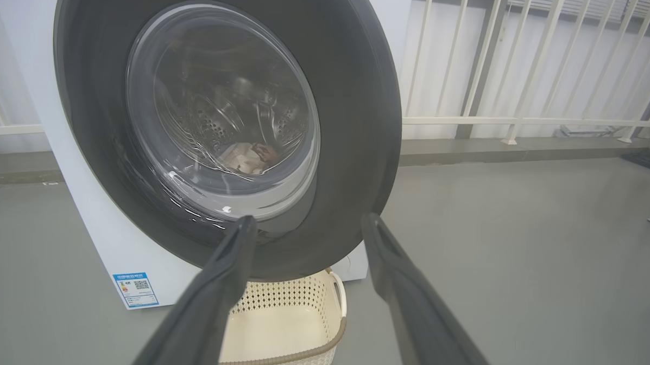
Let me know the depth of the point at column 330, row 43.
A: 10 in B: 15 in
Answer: A
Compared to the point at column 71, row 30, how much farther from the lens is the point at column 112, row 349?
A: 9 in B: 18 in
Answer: A
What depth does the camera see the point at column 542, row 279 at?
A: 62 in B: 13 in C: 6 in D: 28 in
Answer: D
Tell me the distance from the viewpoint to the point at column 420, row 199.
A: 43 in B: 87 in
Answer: A
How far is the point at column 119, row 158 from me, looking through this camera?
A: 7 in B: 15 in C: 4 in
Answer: B
